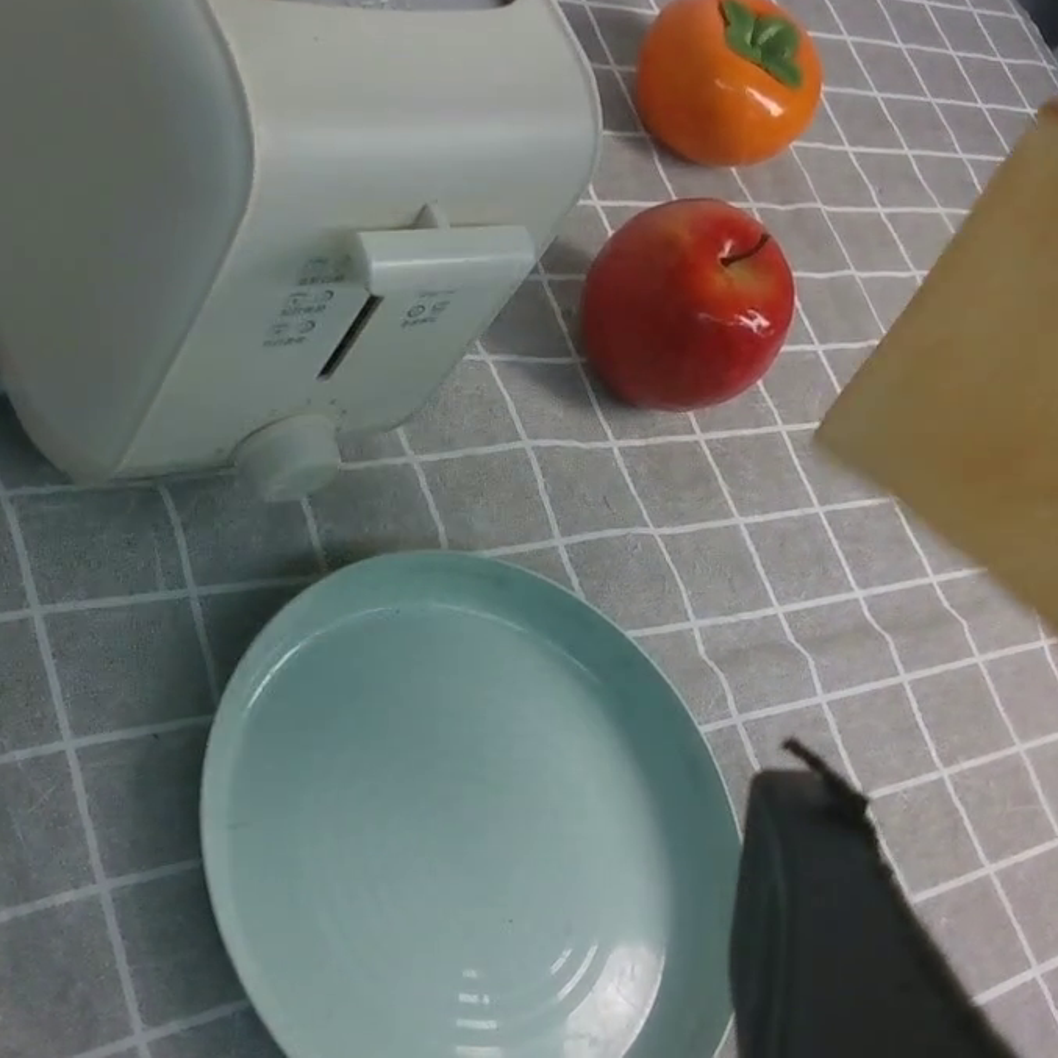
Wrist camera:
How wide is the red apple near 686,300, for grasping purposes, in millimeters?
roughly 82 millimeters
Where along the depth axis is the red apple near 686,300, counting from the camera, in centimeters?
roughly 51.5 centimeters
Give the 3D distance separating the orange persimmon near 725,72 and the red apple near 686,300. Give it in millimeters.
roughly 155 millimeters
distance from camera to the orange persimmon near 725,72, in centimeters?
roughly 61.4 centimeters
